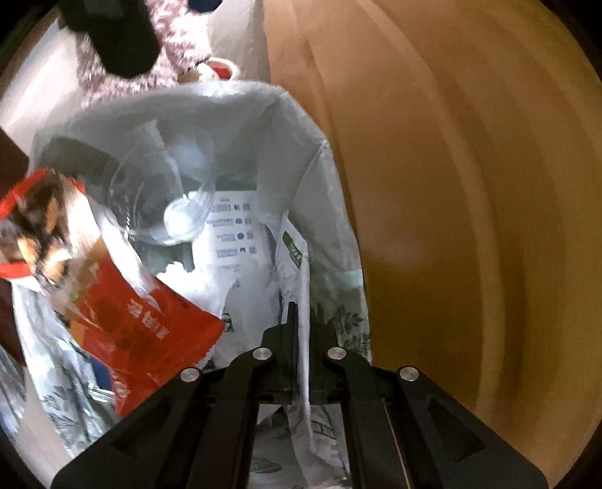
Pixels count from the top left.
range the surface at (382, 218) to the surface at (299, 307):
6 cm
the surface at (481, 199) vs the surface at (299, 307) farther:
The surface at (299, 307)
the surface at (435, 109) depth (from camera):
7 cm
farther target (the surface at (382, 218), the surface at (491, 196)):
The surface at (382, 218)
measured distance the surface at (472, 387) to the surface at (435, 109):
12 cm
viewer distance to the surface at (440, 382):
8 cm
